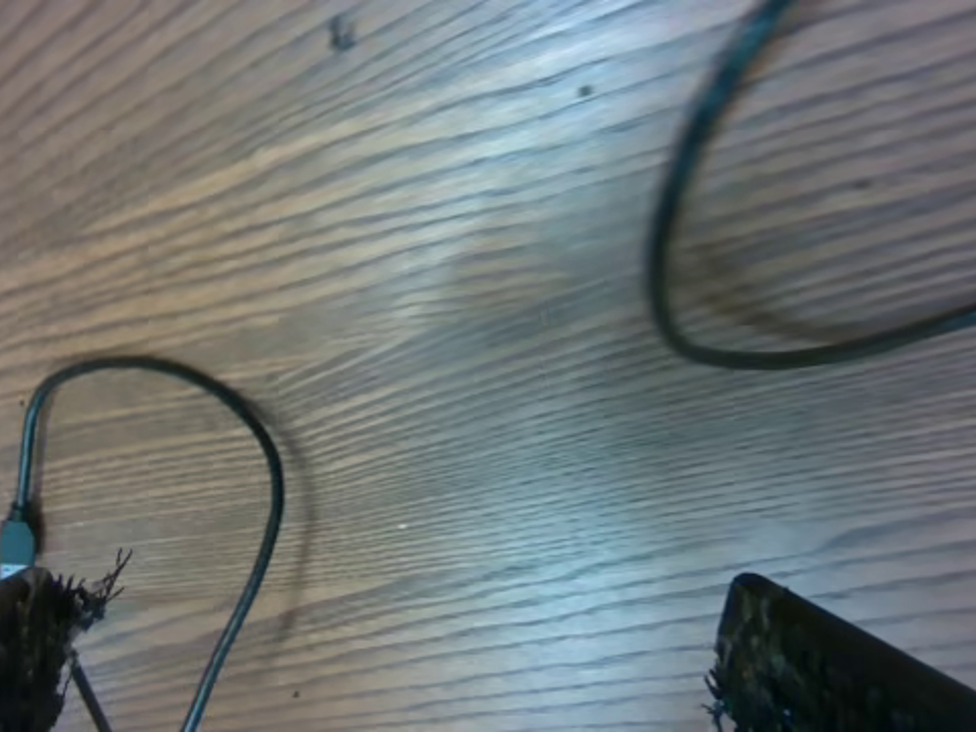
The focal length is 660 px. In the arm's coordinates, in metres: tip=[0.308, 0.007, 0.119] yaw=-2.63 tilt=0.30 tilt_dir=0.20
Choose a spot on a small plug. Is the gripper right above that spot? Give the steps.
Small plug: pixel (17, 552)
Spot straight below the gripper: (520, 344)
Error right in the picture ≈ -0.228 m
Error up in the picture ≈ -0.124 m
Picture right, in the arm's axes = (cos(yaw), sin(yaw)) = (cos(-2.63), sin(-2.63)) = (-0.872, -0.490)
Picture up, in the arm's axes = (-sin(yaw), cos(yaw)) = (0.490, -0.872)
Move = error right × picture right + error up × picture up = -0.228 × (-0.872, -0.490) + (-0.124) × (0.490, -0.872) = (0.138, 0.220) m
Goal = tip + move = (0.308, 0.007) + (0.138, 0.220) = (0.446, 0.227) m
Distance to move = √(0.138² + 0.220²) = 0.260 m
Lined up (within 0.02 m)? 0.260 ≥ 0.02, so no
